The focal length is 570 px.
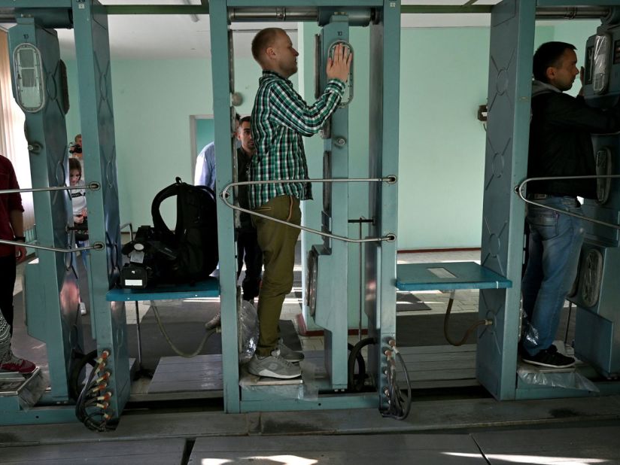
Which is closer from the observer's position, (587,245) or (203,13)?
(203,13)

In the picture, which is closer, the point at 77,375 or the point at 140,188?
the point at 77,375

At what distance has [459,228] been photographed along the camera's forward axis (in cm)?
893

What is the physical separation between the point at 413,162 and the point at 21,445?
6.81m

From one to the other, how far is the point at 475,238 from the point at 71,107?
24.5 feet

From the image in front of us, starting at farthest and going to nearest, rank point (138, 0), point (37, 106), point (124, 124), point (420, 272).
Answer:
1. point (124, 124)
2. point (138, 0)
3. point (420, 272)
4. point (37, 106)

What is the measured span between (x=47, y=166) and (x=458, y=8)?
233 cm

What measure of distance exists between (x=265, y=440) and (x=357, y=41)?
3.40m

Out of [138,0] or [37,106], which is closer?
[37,106]

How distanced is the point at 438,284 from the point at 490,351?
708 mm

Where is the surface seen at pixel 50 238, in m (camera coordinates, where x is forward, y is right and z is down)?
(2.98, -1.38, 0.03)

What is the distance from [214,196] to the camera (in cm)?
318

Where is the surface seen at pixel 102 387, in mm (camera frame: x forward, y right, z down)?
(2957, -1090, 813)

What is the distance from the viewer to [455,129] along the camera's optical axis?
28.0 feet

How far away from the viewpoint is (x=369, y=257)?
335 cm

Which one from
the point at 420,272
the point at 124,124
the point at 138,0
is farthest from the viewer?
the point at 124,124

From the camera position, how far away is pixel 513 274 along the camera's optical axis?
3.22 m

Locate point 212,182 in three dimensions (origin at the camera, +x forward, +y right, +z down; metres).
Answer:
(4.28, -0.74, -0.38)

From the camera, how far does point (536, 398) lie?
337 cm

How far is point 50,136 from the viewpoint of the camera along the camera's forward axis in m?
2.97

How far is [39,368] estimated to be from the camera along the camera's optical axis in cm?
328

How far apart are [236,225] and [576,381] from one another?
7.05 ft

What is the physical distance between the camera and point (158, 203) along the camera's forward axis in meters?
3.13
